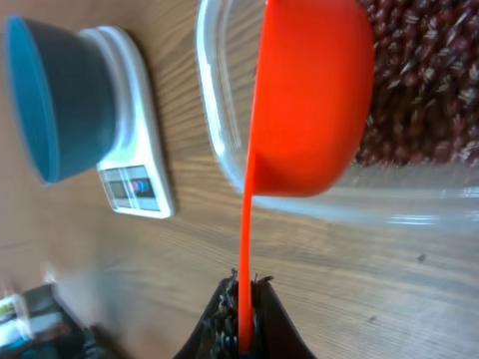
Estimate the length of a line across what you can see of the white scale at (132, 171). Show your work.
Physical size ≈ 21.4 cm
Edges: (104, 26), (141, 215)
Apparent size = √((141 − 104)² + (215 − 26)²) = 193 px
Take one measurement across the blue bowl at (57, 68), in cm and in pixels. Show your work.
Physical size ≈ 13.9 cm
Edges: (44, 23), (83, 171)
Apparent size = √((83 − 44)² + (171 − 23)²) = 153 px
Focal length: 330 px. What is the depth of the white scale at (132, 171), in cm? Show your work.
Distance = focal length × physical size / apparent size = 330 × 21.4 / 193 = 36.6 cm
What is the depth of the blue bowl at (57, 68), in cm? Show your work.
Distance = focal length × physical size / apparent size = 330 × 13.9 / 153 = 30.0 cm
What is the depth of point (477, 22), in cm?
11.7
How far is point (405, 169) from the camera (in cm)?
14.2
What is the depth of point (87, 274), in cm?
69.2
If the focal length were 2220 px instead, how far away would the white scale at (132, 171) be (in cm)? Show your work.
Distance = focal length × physical size / apparent size = 2220 × 21.4 / 193 = 246.2 cm
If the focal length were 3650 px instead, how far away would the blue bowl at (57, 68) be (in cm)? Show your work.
Distance = focal length × physical size / apparent size = 3650 × 13.9 / 153 = 331.6 cm
